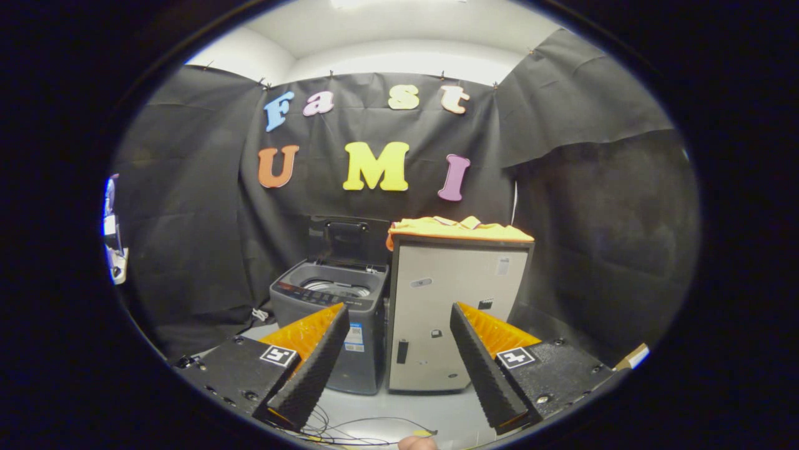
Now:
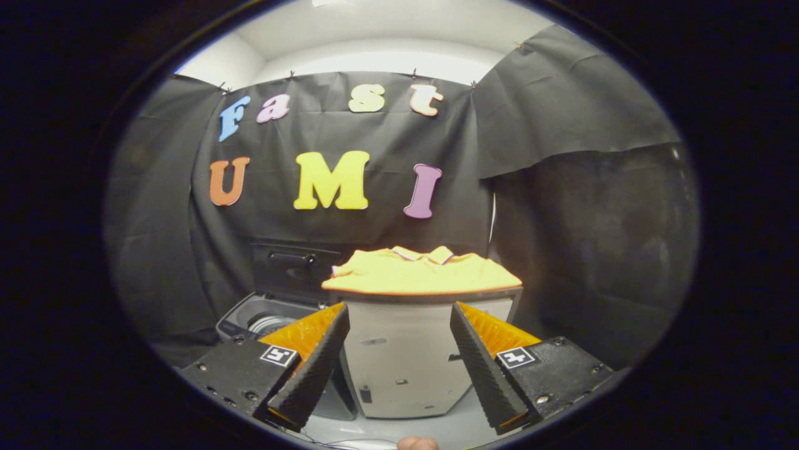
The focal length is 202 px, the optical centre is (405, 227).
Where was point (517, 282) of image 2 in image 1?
[531, 239]
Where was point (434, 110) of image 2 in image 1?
[462, 108]
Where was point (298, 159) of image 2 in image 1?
[347, 147]
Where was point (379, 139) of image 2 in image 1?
[416, 132]
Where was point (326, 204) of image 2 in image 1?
[371, 185]
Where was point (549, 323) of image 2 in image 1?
[563, 296]
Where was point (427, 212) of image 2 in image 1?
[458, 196]
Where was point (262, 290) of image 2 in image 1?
[313, 257]
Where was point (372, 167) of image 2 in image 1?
[411, 156]
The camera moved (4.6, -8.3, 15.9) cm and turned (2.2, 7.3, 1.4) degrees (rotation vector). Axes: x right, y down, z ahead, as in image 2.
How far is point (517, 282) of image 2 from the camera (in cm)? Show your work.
Match in image 1: (531, 239)
Lens distortion: too large to triangulate
Depth by eye ≈ 34.8 cm
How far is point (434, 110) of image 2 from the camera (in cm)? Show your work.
Match in image 1: (462, 108)
Lens distortion: too large to triangulate
Depth by eye ≈ 92.3 cm
